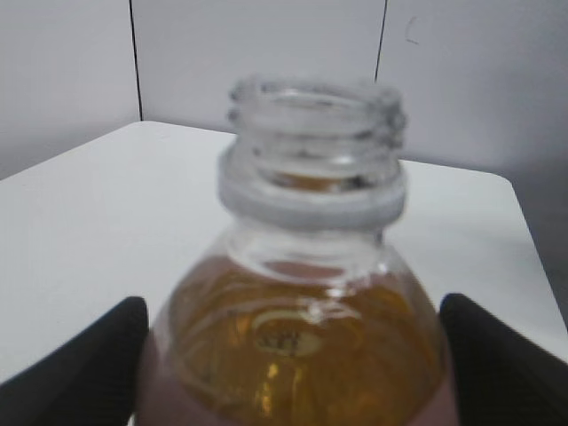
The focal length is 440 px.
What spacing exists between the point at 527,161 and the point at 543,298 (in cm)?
25.3

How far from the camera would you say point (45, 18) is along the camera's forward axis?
52.2 centimetres

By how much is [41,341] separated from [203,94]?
17.27 inches

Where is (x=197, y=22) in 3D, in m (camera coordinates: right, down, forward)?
(-0.119, -0.243, 0.606)

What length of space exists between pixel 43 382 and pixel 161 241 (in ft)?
1.06

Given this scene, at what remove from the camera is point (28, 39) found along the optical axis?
0.51m

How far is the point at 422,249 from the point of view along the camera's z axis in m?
0.40

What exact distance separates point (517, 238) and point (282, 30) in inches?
14.88

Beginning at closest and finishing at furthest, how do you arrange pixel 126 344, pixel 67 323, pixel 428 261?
pixel 126 344, pixel 67 323, pixel 428 261

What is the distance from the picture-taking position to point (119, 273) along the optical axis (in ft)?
1.15

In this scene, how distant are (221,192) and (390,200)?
186mm

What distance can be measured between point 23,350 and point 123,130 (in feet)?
1.31

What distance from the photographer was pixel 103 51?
604mm

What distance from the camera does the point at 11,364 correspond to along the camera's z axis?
268mm

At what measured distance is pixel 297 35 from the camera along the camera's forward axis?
1.886 feet

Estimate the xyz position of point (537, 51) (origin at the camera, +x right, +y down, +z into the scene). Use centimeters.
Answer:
(28.7, -16.6, 50.0)

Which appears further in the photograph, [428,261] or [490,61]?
[490,61]

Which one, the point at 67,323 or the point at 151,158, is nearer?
the point at 67,323

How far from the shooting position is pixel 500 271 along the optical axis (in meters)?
0.38

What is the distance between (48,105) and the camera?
1.821 ft

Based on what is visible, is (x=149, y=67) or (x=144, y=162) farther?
(x=149, y=67)

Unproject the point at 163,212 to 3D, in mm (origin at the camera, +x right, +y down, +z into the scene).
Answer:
(-120, 14, 435)

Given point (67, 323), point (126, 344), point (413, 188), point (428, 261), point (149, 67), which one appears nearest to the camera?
point (126, 344)
